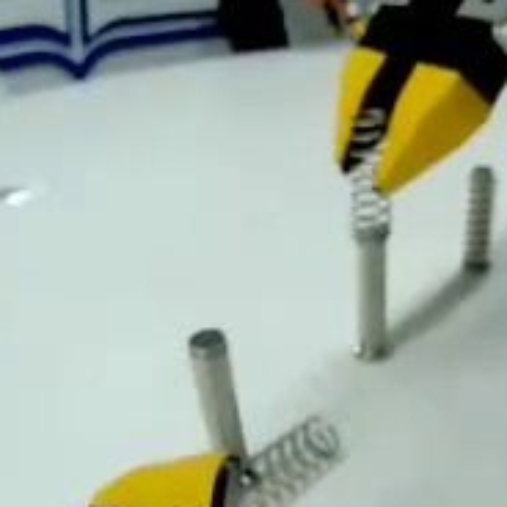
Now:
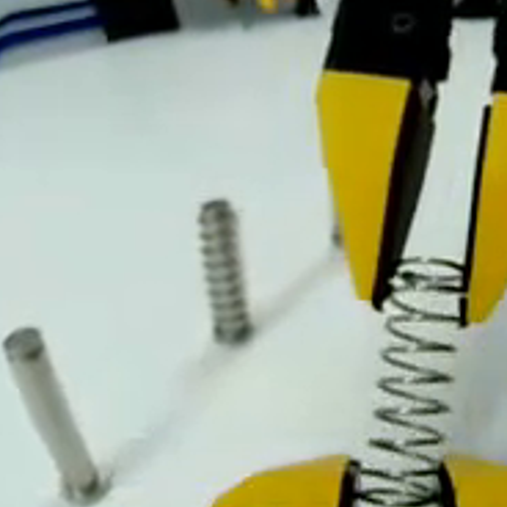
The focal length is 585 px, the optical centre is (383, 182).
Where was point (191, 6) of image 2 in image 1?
[298, 25]
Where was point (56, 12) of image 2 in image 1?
[163, 21]
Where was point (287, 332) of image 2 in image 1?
[421, 346]
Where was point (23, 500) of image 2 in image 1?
hidden
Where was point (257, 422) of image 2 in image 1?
[396, 426]
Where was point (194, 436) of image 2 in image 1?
[336, 436]
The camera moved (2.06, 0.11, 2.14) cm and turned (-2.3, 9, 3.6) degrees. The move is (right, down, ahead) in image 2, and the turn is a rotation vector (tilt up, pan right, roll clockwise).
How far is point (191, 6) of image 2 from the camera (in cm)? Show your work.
Match in image 1: (298, 25)
Lens distortion: too large to triangulate
Depth by eye ≈ 137.8 cm
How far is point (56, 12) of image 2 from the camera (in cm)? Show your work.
Match in image 1: (163, 21)
Lens distortion: too large to triangulate
Depth by eye ≈ 212.1 cm
